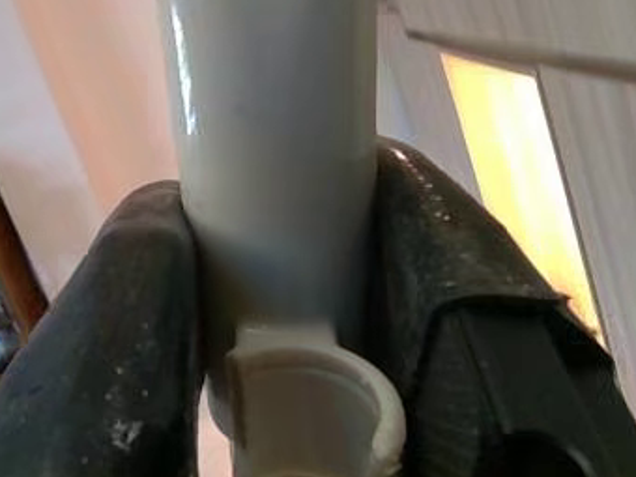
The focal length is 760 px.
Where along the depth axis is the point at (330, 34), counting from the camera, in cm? I'd say 7.2 cm.
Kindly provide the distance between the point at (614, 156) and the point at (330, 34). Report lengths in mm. Best guess: 991 mm.
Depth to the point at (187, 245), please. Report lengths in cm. 7.5 cm from the camera.
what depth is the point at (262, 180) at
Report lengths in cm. It's roughly 7.5 cm from the lens.
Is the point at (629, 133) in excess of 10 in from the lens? Yes
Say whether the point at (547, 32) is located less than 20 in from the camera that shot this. No
